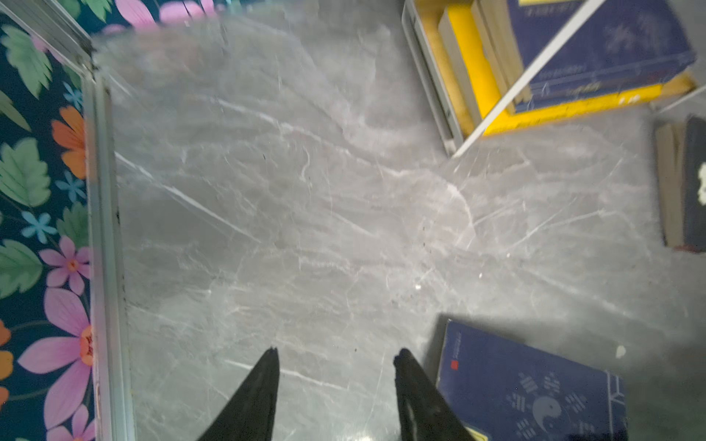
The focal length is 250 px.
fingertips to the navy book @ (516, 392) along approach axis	2.4 inches
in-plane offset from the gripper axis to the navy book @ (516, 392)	right by 5.8 inches; down by 4.9 inches
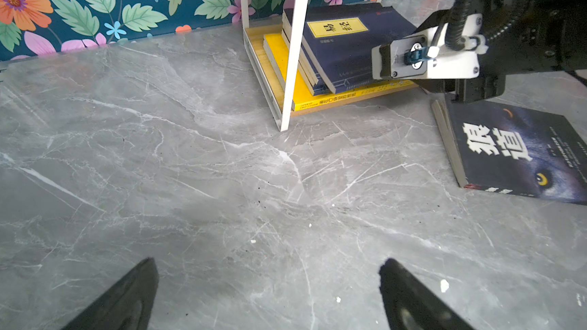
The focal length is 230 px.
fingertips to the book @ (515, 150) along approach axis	9.2 inches
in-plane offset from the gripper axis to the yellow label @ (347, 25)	right by 4.4 inches; up by 3.1 inches
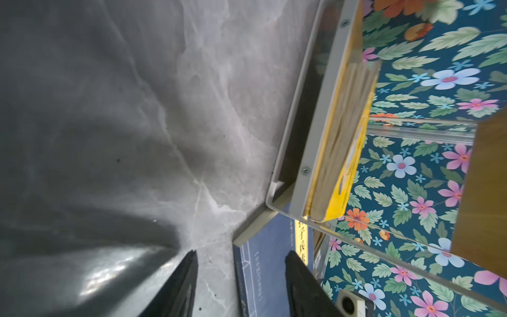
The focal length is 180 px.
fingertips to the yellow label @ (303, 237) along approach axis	3.6 inches
